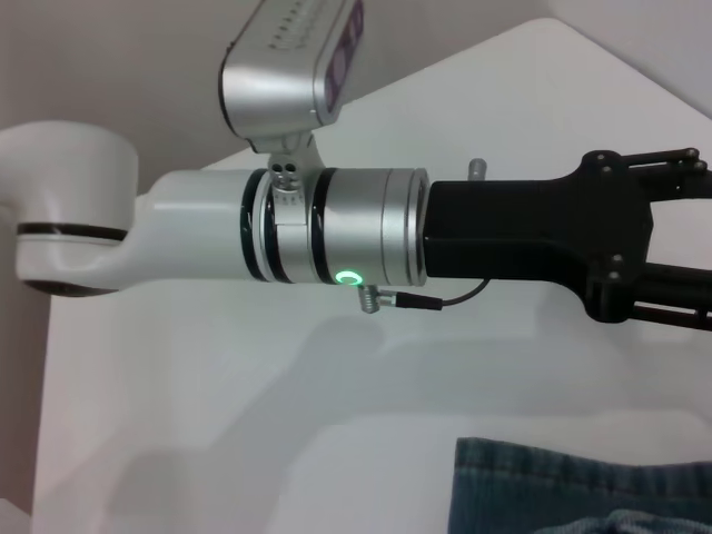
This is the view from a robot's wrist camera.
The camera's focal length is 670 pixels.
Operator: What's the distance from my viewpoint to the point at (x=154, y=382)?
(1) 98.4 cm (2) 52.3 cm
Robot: (2)
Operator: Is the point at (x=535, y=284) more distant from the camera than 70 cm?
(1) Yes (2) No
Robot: (2)
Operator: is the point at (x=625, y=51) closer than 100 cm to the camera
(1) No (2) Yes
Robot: (2)
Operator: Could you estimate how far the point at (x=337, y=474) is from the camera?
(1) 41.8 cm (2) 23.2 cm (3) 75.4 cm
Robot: (1)
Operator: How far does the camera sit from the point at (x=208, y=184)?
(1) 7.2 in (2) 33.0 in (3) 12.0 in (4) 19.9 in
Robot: (3)
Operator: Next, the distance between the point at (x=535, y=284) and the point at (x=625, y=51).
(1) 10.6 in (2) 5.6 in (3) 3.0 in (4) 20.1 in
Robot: (1)
